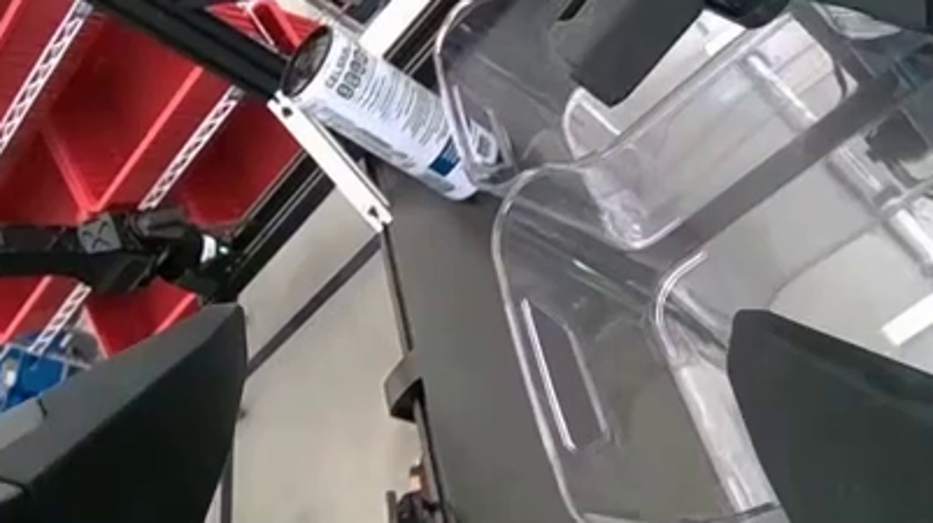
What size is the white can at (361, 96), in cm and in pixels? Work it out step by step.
Actual span ~ 13.7 cm
Edge pixels: (295, 53), (462, 163)
Span in pixels = sqrt((462 - 295)**2 + (163 - 53)**2) = 200 px
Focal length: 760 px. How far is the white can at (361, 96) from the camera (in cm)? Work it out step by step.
Distance = focal length * actual span / span in pixels = 760 * 13.7 / 200 = 52.1 cm
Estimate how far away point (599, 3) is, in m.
0.165
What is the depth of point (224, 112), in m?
2.032
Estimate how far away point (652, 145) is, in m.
0.443
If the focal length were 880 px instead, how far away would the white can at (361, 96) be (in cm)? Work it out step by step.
Distance = focal length * actual span / span in pixels = 880 * 13.7 / 200 = 60.3 cm
